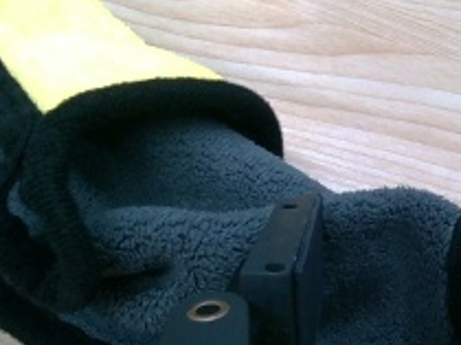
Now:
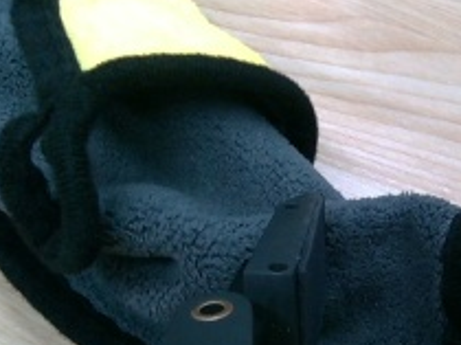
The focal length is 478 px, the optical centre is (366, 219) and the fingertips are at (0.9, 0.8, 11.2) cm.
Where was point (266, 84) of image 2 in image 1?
[228, 98]
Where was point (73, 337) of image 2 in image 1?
out of view
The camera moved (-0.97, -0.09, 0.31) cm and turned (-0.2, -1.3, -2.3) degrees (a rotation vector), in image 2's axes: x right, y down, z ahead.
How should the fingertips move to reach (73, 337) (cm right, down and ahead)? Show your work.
Same point in image 1: out of view, so can't triangulate
Depth by eye ≈ 10.8 cm
Right of the camera = (x - centre x) × depth / focal length = (73 - 366) × 10.8 / 478 = -6.6 cm
Down from the camera = (y - centre y) × depth / focal length = (337 - 219) × 10.8 / 478 = 2.7 cm
Offset = (right, down, depth) - fingertips = (-6.6, 2.7, 10.8) - (0.9, 0.8, 11.2) = (-7.5, 1.9, -0.4) cm
If I closed now, would that point be between the fingertips? no
